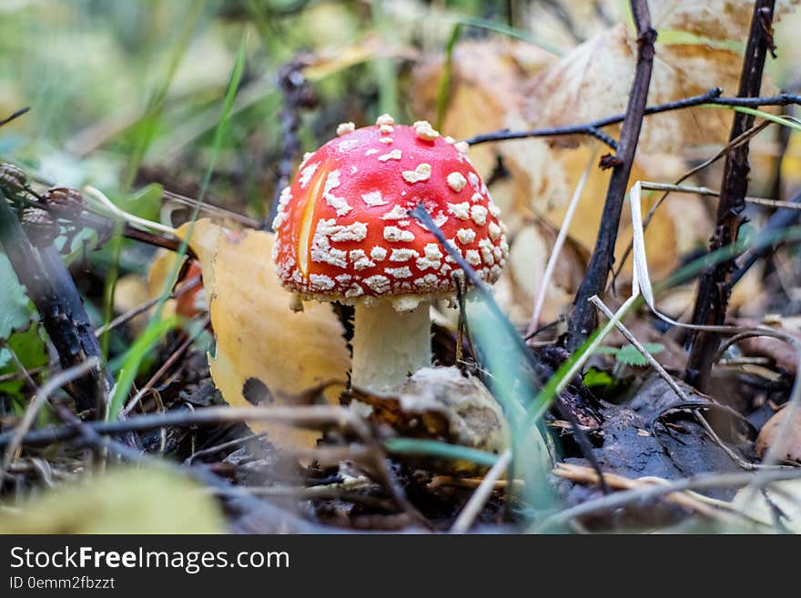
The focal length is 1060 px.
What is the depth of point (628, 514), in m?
0.261
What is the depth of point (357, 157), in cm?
33.4
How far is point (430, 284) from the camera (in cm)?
32.2
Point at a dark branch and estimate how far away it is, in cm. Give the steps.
Position in the image: (511, 333)
Edge pixels: (420, 202), (606, 491)
Span in pixels = sqrt((606 - 420)**2 + (491 - 202)**2) = 344 px
Actual span ~ 8.6 cm
Distance from the camera = focal length * actual span / span in pixels = 1060 * 8.6 / 344 = 26.5 cm
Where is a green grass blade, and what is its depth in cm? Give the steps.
Position in the image: (156, 319)
Edge pixels: (115, 418), (246, 35)
Span in pixels = sqrt((246 - 115)**2 + (418 - 35)**2) = 405 px
Actual span ~ 10.1 cm
Distance from the camera = focal length * actual span / span in pixels = 1060 * 10.1 / 405 = 26.4 cm
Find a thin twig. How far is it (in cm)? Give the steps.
Position in the image: (674, 386)
Edge pixels: (593, 297), (748, 470)
Span in pixels = sqrt((748 - 593)**2 + (470 - 297)**2) = 232 px
Actual span ~ 6.7 cm
Distance from the camera = focal length * actual span / span in pixels = 1060 * 6.7 / 232 = 30.6 cm
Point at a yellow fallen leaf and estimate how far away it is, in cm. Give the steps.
Position in the image: (265, 329)
Edge pixels: (205, 219), (318, 436)
Span in pixels = sqrt((318 - 205)**2 + (436 - 219)**2) = 245 px
Actual span ~ 8.0 cm
Distance from the camera = focal length * actual span / span in pixels = 1060 * 8.0 / 245 = 34.6 cm
